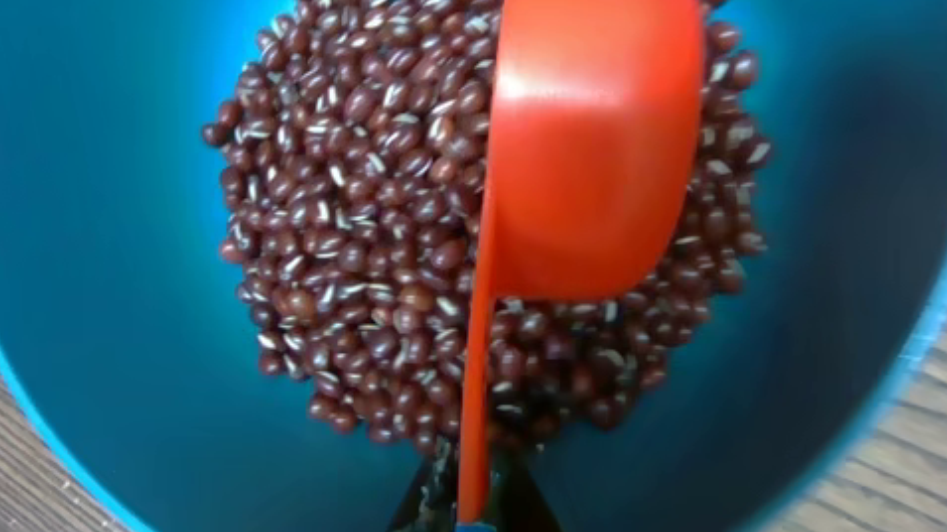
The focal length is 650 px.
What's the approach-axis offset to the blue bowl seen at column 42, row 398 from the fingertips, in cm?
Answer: Approximately 1.8 cm
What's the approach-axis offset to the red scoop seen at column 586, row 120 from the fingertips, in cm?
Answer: Approximately 1.4 cm
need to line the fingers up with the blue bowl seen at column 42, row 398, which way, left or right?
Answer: Left
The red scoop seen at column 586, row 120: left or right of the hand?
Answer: Right
